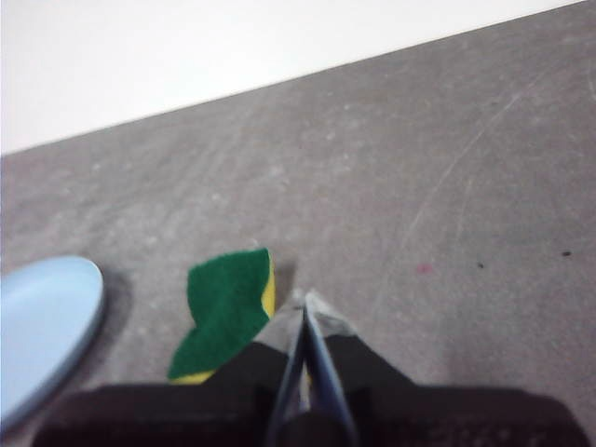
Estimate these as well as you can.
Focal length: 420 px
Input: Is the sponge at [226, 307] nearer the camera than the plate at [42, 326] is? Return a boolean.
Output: true
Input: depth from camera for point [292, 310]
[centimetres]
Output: It's 11.5cm away.
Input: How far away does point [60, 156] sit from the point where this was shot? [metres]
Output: Its depth is about 0.814m.
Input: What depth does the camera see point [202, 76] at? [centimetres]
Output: 78.4cm, roughly.
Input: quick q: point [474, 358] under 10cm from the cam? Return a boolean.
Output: false
